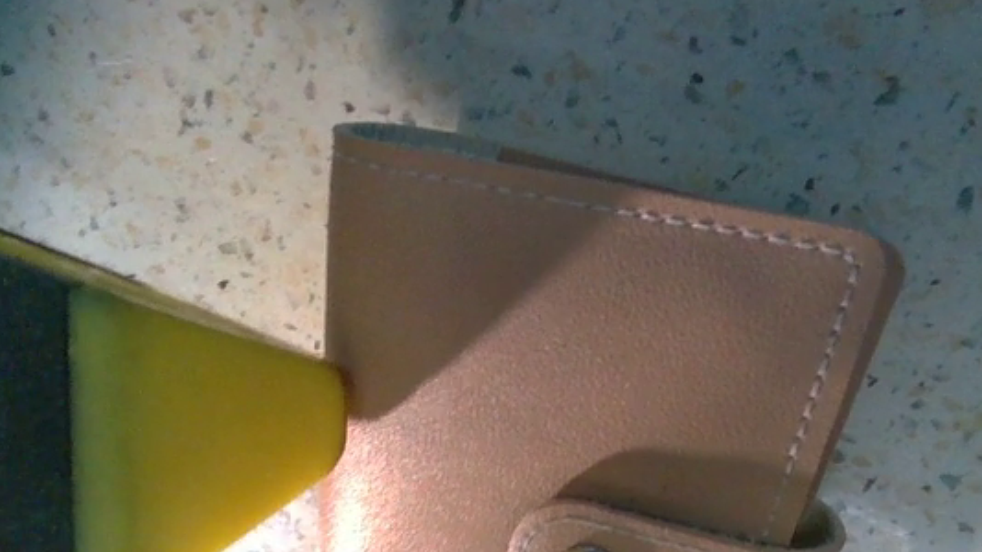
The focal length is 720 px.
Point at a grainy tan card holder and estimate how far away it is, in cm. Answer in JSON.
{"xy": [604, 370], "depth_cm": 9.2}
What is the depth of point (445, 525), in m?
0.11
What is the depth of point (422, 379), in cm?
9.9
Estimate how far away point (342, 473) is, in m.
0.11
